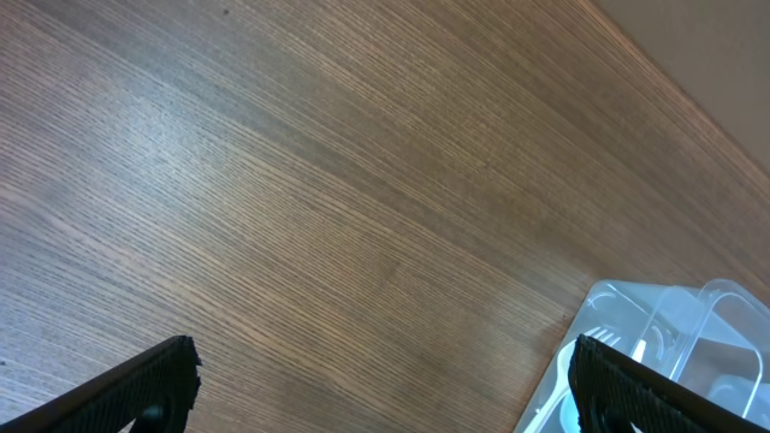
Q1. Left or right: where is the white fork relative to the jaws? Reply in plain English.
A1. Relative to my fingers, the white fork is on my right.

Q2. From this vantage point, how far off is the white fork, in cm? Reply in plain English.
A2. The white fork lies at roughly 31.5 centimetres from the camera.

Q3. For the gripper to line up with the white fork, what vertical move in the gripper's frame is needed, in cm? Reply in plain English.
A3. The TCP, moving up or down in the tool frame to center on the white fork, needs to go 20.9 centimetres down.

